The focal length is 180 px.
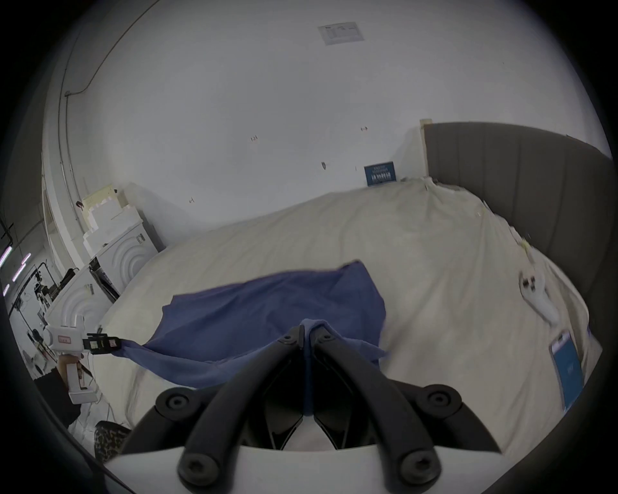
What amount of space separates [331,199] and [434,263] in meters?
0.65

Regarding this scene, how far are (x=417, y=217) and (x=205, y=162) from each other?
1.24 metres

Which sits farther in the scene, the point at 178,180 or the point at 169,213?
the point at 169,213

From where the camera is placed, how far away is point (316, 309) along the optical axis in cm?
34.6

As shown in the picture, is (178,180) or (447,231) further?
(178,180)

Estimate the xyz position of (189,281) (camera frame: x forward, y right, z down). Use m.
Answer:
(0.630, -0.486, 0.137)

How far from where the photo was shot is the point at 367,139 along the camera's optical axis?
34.22 inches

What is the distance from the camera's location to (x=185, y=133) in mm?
895

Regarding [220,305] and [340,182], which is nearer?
[220,305]

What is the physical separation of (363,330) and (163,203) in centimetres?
167.6

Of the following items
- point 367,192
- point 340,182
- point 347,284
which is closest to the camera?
point 347,284

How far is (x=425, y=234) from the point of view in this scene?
0.43 m

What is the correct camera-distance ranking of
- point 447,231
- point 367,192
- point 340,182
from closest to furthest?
point 447,231, point 367,192, point 340,182

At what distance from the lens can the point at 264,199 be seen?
3.668ft

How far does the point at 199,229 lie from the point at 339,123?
1250 millimetres

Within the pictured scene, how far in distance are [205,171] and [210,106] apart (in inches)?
17.34

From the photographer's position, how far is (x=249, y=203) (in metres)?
1.14

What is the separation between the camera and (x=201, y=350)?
12.41 inches

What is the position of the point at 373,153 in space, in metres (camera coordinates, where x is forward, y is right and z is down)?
(0.908, 0.363, -0.532)

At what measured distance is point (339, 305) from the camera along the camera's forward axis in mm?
338

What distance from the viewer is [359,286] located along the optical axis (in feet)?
1.19

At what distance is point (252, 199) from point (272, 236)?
515mm

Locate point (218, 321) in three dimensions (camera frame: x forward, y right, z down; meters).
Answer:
(0.387, -0.223, 0.181)
